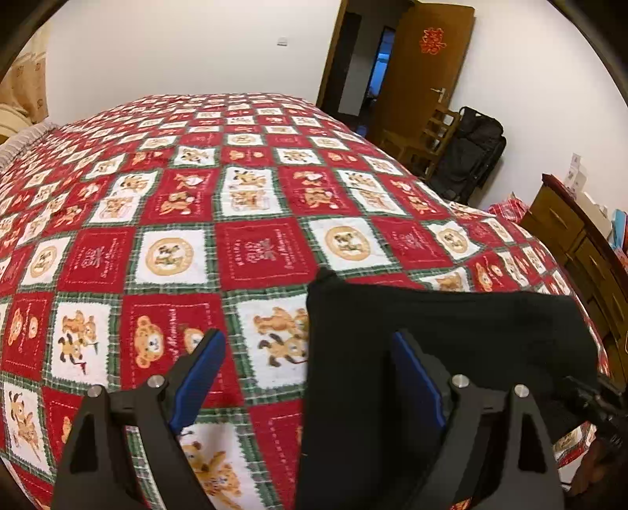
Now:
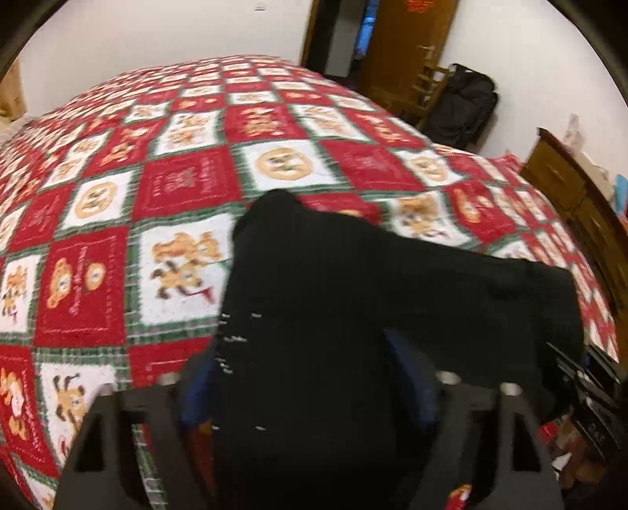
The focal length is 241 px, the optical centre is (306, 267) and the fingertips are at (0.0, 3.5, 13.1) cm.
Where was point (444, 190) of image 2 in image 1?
[467, 265]
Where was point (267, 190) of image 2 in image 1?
[341, 270]
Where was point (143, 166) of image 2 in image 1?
[213, 226]
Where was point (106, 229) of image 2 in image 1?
[194, 294]
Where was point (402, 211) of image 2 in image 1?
[439, 289]
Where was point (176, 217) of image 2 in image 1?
[268, 291]
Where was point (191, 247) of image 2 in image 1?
[290, 322]
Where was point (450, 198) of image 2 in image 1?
[471, 272]
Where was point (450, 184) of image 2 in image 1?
[471, 257]
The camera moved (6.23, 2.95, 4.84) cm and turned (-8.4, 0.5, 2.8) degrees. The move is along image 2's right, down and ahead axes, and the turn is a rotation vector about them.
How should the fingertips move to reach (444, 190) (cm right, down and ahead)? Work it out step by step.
Match in image 1: (467, 265)
Lens distortion: too large to triangulate
Depth by eye ≈ 21.0 cm
Right of the camera ≈ 14.2 cm
Down from the camera ≈ -8.0 cm
Offset = (right, down, depth) − fingertips = (14.2, -8.0, 21.0) − (0.0, 3.5, 13.1) = (14.2, -11.5, 7.9) cm
Between the fingers? no
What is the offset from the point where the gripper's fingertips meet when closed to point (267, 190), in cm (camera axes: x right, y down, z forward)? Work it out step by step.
Match in image 1: (341, 270)
Lens distortion: small
Corrected for the turn = (341, 270) rotated by (8.4, -0.5, -2.8) degrees = (338, 233)
Parallax in x = 338 − 267 = 71 px
Pixels from centre = 338 − 306 = 32 px
Depth = (focal length × move right − pixels from centre × move ahead) ÷ parallax = (241 × 6.23 − 32 × 4.84) ÷ 71 = (1501.43 − 154.88) ÷ 71 = 1346.55 ÷ 71 = 19.0 cm
Right of the camera ≈ -3.2 cm
Down from the camera ≈ -6.4 cm
Offset = (right, down, depth) − fingertips = (-3.2, -6.4, 19.0) − (0.0, 3.5, 13.1) = (-3.2, -9.9, 5.9) cm
Between the fingers? no
